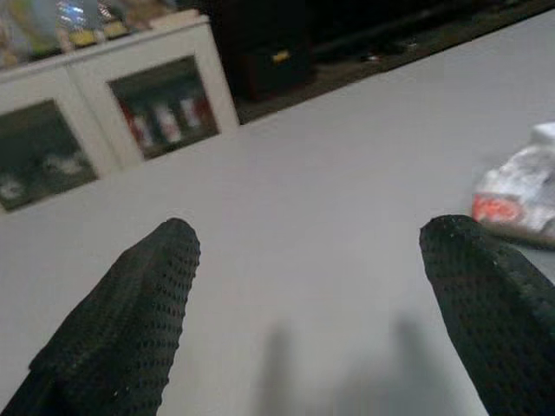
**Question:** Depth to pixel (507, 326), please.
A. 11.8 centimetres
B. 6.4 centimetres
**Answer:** B

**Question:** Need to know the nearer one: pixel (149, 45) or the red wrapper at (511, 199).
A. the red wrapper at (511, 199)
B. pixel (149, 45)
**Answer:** A

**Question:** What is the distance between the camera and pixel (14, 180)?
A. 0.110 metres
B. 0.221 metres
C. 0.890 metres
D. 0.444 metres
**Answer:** C

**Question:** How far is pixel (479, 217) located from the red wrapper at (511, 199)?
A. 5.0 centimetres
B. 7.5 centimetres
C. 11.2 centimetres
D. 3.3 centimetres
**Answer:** D

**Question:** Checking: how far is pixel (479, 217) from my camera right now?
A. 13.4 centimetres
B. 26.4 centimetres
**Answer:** B

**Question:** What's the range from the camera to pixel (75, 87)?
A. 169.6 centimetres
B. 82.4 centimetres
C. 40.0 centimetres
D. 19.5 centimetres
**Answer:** B

